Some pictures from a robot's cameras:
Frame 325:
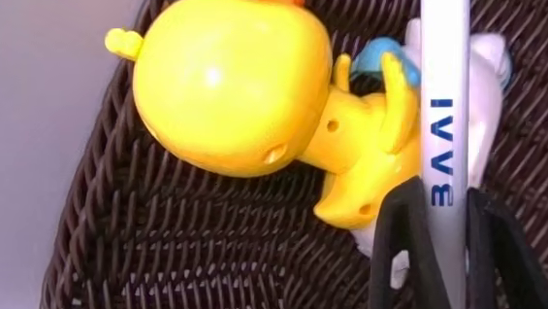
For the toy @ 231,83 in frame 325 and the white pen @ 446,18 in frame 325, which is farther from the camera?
the toy
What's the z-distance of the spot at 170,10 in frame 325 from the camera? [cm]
Depth: 18.2 centimeters.
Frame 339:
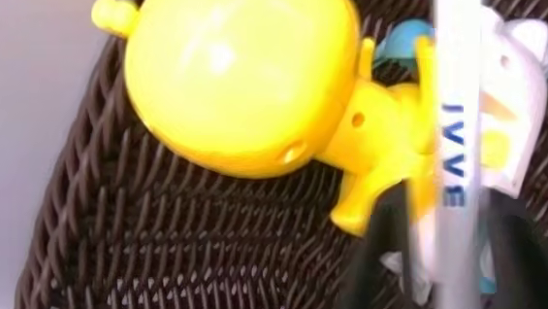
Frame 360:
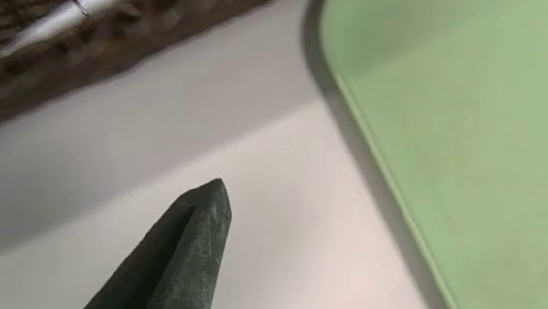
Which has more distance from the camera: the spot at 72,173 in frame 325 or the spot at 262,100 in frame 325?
The spot at 72,173 in frame 325 is further.
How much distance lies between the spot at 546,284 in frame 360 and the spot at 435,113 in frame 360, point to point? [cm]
Just about 8.8 centimeters.
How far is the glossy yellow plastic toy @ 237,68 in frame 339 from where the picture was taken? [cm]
It's roughly 14.3 centimeters from the lens.
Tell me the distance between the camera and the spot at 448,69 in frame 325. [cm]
I'd estimate 11.4 centimeters.
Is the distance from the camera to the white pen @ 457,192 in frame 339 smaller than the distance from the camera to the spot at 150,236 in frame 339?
yes
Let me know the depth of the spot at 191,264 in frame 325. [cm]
Its depth is about 26.9 centimeters.
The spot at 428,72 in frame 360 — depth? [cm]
Its depth is about 27.1 centimeters.
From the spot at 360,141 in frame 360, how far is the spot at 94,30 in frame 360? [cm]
My estimate is 12.4 centimeters.
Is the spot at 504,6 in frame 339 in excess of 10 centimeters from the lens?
yes
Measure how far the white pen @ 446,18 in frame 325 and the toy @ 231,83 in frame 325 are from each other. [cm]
It comes to 7.3 centimeters.
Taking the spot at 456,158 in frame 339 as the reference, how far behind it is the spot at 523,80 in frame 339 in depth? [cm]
I'd say 6.7 centimeters.
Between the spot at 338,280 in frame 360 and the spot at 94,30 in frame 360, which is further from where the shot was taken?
It's the spot at 338,280 in frame 360.
